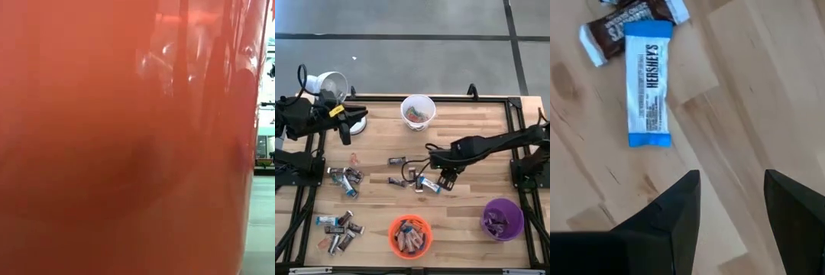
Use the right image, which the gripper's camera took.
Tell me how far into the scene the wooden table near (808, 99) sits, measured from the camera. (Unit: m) about 0.188 m
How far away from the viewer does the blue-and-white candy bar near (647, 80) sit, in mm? about 184 mm
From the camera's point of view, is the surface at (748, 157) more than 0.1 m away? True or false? true
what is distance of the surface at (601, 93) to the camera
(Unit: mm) about 205 mm
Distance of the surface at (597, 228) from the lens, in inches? about 9.0 in
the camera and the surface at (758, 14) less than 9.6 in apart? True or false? true
